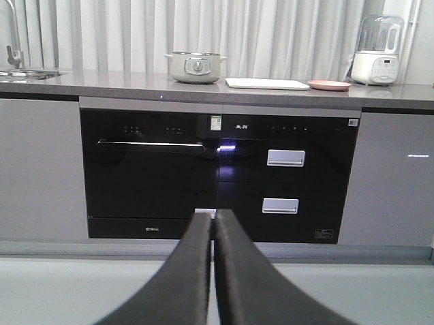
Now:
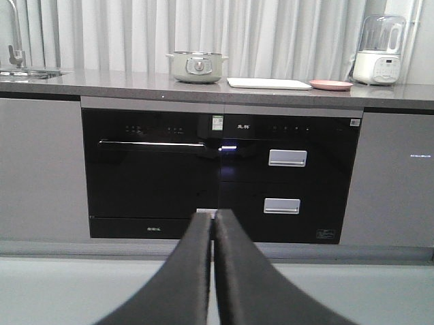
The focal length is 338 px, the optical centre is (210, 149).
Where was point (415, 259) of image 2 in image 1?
[414, 259]
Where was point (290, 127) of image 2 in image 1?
[288, 127]
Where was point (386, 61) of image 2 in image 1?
[384, 61]
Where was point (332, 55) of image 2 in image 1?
[330, 55]
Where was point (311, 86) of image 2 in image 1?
[309, 87]
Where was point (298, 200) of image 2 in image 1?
[297, 200]
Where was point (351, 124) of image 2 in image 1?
[349, 124]
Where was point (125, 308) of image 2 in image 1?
on the gripper
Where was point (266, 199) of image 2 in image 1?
[264, 199]
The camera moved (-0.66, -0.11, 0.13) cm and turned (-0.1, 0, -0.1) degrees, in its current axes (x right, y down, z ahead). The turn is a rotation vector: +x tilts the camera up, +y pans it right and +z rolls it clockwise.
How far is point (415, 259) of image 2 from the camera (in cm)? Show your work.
Match in image 1: (414, 259)
Lens distortion: small
With the camera's turn undone = (414, 259) rotated by (0.1, 0, 0.1) degrees = (414, 259)
Parallax in x = 414 - 415 = -1 px, too small to triangulate
Depth by eye ≈ 169.8 cm
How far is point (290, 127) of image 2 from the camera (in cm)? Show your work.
Match in image 1: (288, 127)
Lens distortion: small
With the camera's turn undone = (288, 127) rotated by (0.1, 0, 0.1) degrees = (288, 127)
Parallax in x = 288 - 290 = -2 px, too small to triangulate
Depth by eye ≈ 145.2 cm
